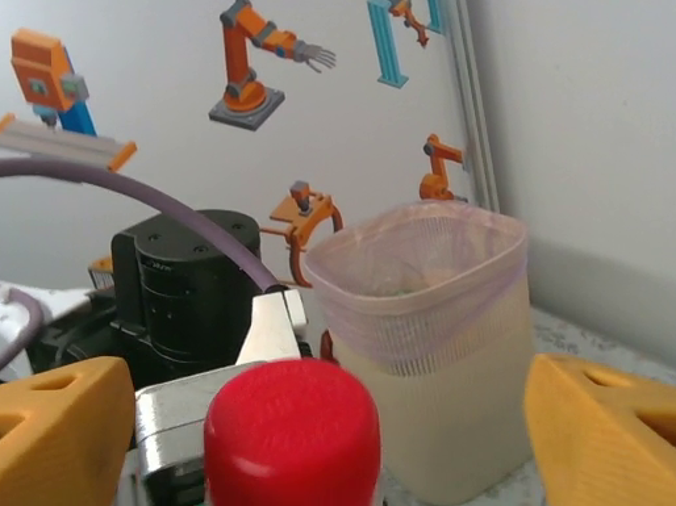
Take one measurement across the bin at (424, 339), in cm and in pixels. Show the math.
Actual span ~ 38.0 cm
Edges: (400, 205), (495, 484)
Span in pixels = sqrt((495 - 400)**2 + (484 - 205)**2) = 295 px
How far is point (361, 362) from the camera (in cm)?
60.9
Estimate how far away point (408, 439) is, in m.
0.602
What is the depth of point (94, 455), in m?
0.080
